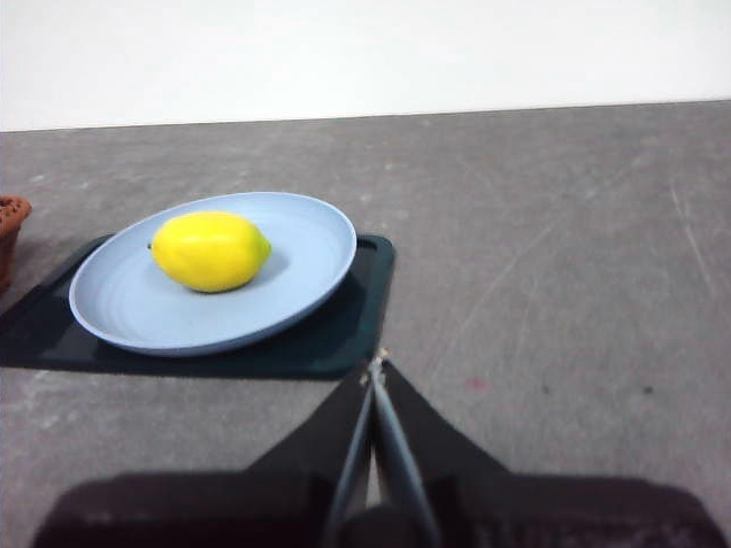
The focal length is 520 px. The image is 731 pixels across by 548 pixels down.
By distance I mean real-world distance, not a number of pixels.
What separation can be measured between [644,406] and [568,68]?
54.3cm

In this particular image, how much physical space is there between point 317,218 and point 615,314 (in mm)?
228

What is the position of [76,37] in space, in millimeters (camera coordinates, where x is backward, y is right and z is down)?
(-736, -406, -333)

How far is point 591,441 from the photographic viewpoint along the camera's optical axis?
0.248 metres

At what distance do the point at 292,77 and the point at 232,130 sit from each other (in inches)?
4.40

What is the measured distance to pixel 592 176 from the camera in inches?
19.50

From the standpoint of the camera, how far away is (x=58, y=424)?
0.291 meters

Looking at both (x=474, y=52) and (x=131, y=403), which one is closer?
(x=131, y=403)

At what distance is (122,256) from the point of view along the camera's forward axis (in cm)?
40.4

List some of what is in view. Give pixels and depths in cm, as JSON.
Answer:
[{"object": "lemon", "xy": [212, 251], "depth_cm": 34.5}, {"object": "plate", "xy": [308, 276], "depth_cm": 37.6}, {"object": "black tray", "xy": [331, 332], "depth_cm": 32.8}]

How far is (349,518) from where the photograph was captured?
90mm

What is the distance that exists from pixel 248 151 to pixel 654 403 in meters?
0.532

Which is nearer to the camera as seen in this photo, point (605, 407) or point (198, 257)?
point (605, 407)

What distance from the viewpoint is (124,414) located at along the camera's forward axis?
0.293 m

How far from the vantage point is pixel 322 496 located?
0.066 metres

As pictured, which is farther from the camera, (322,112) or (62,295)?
(322,112)

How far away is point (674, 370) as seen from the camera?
0.280 metres

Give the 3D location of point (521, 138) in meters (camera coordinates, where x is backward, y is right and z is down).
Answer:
(-0.604, 0.182, -0.159)
